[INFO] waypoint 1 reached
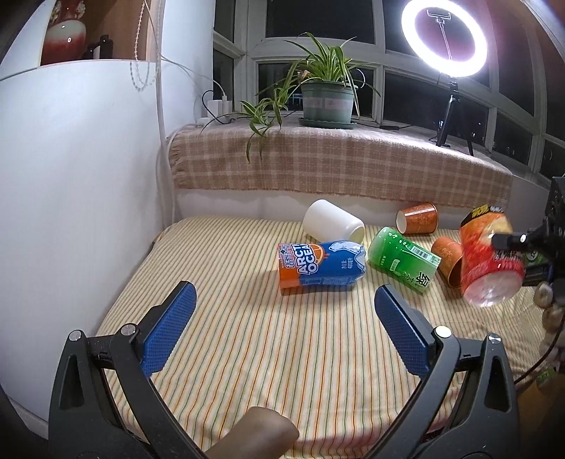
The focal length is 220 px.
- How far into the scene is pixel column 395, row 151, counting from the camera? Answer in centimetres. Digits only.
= 38.6
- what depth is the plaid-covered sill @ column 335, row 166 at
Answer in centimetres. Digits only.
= 42.4
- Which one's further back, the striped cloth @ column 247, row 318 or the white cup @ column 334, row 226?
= white cup
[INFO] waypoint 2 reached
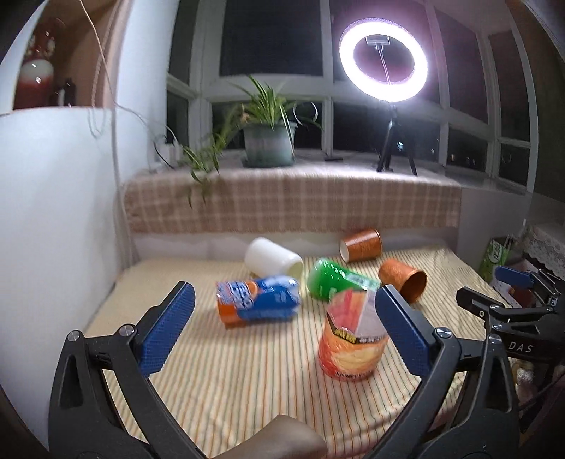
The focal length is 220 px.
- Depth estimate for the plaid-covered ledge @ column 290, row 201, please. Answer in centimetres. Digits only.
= 46.8
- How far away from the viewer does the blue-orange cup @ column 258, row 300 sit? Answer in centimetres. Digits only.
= 29.3
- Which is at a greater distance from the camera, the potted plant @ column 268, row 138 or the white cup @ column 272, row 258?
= potted plant
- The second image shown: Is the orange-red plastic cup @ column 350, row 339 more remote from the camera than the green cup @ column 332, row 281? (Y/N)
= N.
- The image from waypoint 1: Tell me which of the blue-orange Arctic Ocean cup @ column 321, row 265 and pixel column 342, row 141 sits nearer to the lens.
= blue-orange Arctic Ocean cup @ column 321, row 265
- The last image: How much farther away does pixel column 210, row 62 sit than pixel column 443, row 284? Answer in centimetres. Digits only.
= 54.8
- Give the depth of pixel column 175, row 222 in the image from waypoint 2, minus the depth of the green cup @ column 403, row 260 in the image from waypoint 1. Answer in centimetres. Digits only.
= 17.7
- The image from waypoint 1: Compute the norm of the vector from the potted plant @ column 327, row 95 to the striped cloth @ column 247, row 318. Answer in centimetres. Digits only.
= 47.5
